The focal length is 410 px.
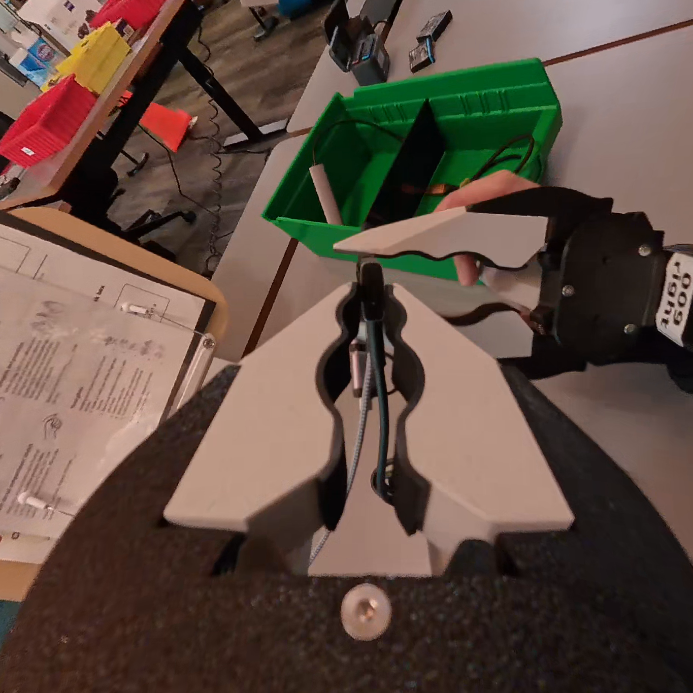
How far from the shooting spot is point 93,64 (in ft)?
5.14

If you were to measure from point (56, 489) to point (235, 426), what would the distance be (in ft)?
1.36

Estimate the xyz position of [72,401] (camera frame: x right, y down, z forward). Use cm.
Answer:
(-26.3, 5.2, 41.5)

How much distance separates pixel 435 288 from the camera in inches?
17.96

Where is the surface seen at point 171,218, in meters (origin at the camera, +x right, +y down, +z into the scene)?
(-1.012, -0.756, 2.421)

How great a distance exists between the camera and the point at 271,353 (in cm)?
10.2

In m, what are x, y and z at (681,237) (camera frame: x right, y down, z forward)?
(0.292, -0.096, 0.336)

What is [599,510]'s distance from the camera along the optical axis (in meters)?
0.07

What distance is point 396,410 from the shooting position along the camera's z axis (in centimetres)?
42.3

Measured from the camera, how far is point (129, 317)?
0.45m

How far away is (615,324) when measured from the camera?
0.20 metres

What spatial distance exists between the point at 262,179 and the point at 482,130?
444 millimetres

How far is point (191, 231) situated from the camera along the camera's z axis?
7.992 feet

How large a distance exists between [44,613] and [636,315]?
0.24 metres

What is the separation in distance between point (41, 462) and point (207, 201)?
7.834ft

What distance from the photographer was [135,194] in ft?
10.53

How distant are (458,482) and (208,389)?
5.5cm

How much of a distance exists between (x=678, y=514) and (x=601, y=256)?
0.674ft
